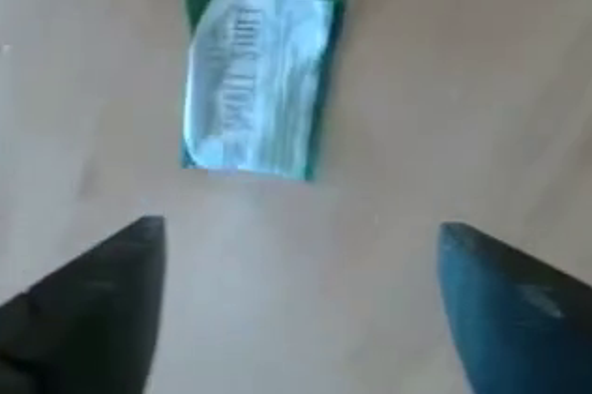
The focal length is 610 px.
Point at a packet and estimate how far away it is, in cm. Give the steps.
Position in the image: (263, 8)
Edge pixels: (187, 57), (329, 74)
Span in pixels = sqrt((329 - 187)^2 + (74 - 57)^2) = 143 px
True span ≈ 3.2 cm
Distance from the camera = focal length * true span / span in pixels = 610 * 3.2 / 143 = 13.7 cm
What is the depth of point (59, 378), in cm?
6.2
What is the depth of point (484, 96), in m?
0.137
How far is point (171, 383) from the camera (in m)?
0.195
